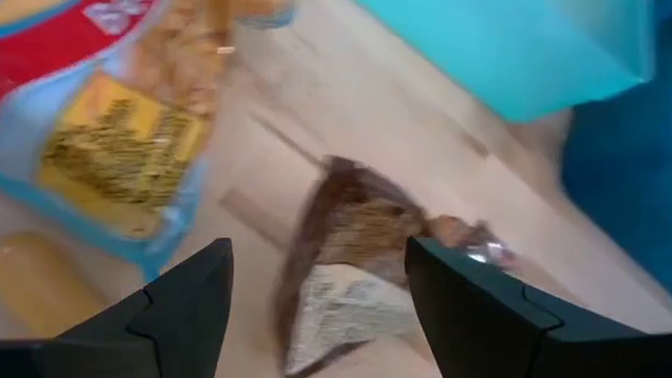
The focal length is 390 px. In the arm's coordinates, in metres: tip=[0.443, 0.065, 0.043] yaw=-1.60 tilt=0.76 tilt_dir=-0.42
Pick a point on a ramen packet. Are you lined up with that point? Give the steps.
Ramen packet: at (69, 66)
Spot straight below the gripper: (308, 265)
Offset right in the image ≈ -0.073 m
Offset up in the image ≈ 0.046 m
Image right, in the arm's axes = (cos(yaw), sin(yaw)) = (cos(-1.60), sin(-1.60)) = (-0.029, -1.000)
Image up, in the arm's axes = (-sin(yaw), cos(yaw)) = (1.000, -0.029)
Move = offset right × image right + offset up × image up = -0.073 × (-0.029, -1.000) + 0.046 × (1.000, -0.029) = (0.048, 0.072) m
Target = tip + move = (0.443, 0.065) + (0.048, 0.072) = (0.491, 0.137) m
Distance to move = √(0.048² + 0.072²) = 0.087 m
Lined up (within 0.02 m)? 0.087 ≥ 0.02, so no
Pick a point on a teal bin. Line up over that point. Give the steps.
Teal bin: at (538, 40)
Spot straight below the gripper: (308, 265)
Offset right in the image ≈ 0.126 m
Offset up in the image ≈ 0.119 m
Image right, in the arm's axes = (cos(yaw), sin(yaw)) = (cos(-1.60), sin(-1.60)) = (-0.029, -1.000)
Image up, in the arm's axes = (-sin(yaw), cos(yaw)) = (1.000, -0.029)
Move = offset right × image right + offset up × image up = 0.126 × (-0.029, -1.000) + 0.119 × (1.000, -0.029) = (0.115, -0.129) m
Target = tip + move = (0.443, 0.065) + (0.115, -0.129) = (0.558, -0.064) m
Distance to move = √(0.115² + (-0.129)²) = 0.173 m
Already lined up (within 0.02 m)? 0.173 ≥ 0.02, so no
